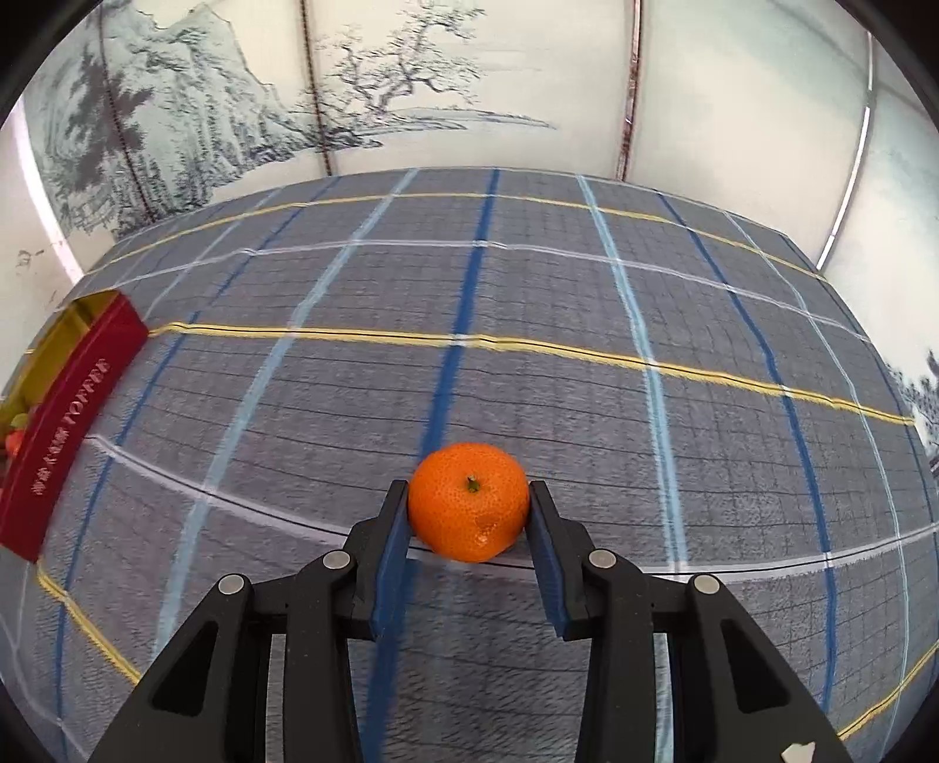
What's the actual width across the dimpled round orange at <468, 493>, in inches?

~1.4 in

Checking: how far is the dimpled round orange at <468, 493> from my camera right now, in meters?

~0.097 m

